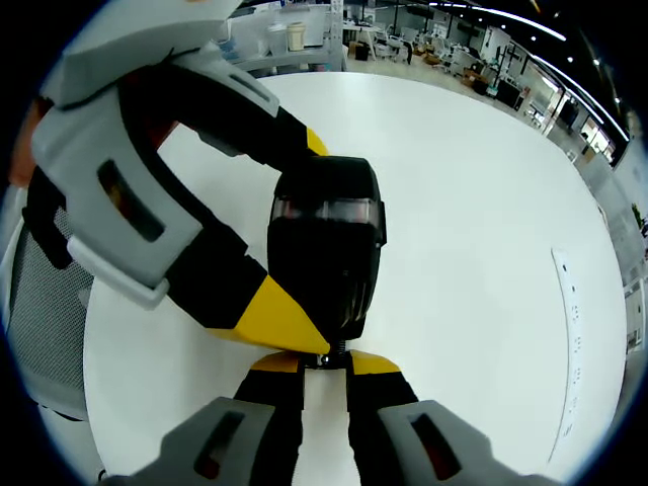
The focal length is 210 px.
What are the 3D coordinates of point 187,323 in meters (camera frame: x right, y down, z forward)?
(-0.105, 0.055, 0.129)

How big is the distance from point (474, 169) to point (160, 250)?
295 millimetres

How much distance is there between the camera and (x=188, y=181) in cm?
19.8

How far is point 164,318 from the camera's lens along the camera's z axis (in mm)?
130

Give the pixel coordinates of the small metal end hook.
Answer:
(329, 357)

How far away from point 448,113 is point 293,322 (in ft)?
1.333

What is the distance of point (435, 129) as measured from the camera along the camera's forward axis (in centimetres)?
24.5

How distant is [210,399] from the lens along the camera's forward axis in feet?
0.344

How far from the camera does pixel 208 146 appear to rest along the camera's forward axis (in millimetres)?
229

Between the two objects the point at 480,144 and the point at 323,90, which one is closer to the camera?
the point at 480,144

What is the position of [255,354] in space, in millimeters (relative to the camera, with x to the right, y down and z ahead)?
(-47, 68, 122)

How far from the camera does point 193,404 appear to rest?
0.331ft

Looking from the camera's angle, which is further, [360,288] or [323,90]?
[323,90]

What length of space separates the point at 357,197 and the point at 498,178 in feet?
0.863

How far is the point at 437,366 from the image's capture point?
4.60 inches

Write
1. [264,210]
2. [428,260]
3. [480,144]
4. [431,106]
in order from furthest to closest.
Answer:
[431,106] > [480,144] > [264,210] > [428,260]

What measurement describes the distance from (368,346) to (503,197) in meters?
0.233

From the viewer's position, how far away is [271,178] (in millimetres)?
193
